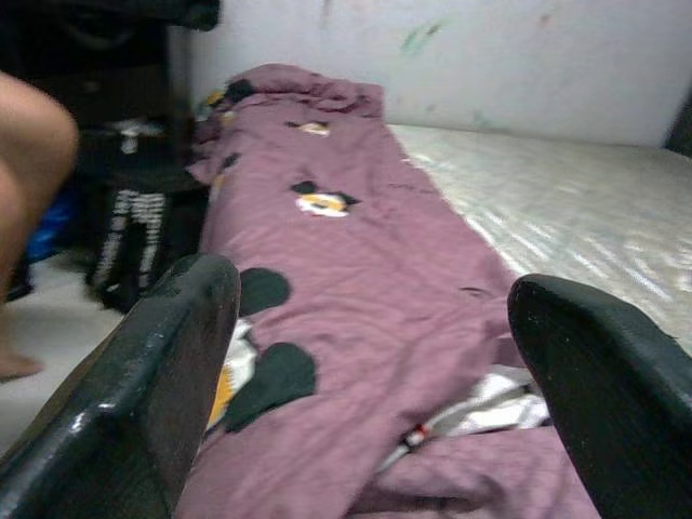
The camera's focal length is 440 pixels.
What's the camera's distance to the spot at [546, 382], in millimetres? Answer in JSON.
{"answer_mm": 88}

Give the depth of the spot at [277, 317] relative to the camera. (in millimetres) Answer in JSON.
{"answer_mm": 493}

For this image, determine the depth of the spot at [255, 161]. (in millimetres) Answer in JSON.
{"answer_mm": 925}

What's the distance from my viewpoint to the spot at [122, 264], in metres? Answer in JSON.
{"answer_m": 1.03}

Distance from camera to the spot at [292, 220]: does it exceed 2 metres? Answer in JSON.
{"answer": false}

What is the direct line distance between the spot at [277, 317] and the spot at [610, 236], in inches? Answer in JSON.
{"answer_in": 30}

